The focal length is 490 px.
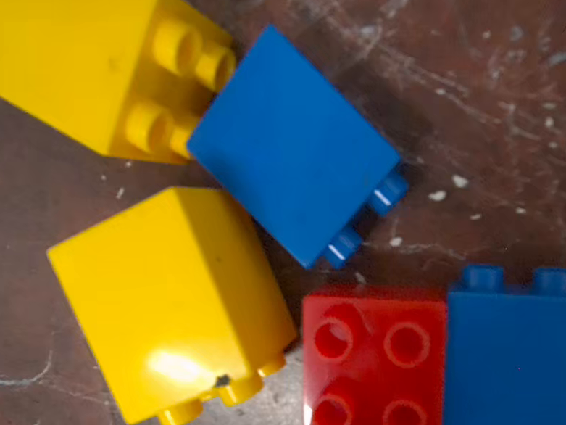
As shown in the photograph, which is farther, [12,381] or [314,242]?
[12,381]

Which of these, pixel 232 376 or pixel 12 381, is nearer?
pixel 232 376

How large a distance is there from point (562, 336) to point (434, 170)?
47 mm

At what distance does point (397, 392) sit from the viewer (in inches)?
3.99

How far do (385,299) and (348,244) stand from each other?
0.016 meters

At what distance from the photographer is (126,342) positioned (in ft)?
0.356

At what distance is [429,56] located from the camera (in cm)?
11.6

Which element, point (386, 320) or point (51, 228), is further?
point (51, 228)

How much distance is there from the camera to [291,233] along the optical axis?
112 millimetres

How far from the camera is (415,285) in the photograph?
0.388ft

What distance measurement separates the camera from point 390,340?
3.85 inches

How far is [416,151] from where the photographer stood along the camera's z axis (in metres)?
0.118

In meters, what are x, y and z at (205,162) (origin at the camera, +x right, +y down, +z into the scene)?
(-0.016, -0.010, 0.119)

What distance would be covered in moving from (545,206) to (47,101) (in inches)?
4.22

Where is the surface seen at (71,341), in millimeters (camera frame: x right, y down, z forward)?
(-59, 36, 152)

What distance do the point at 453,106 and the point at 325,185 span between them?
3.6cm

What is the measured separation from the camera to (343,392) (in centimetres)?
10.3

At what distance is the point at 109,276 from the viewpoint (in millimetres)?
109

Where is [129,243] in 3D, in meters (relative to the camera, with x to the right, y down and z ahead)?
(-0.030, 0.007, 0.107)

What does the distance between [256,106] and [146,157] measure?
27 millimetres
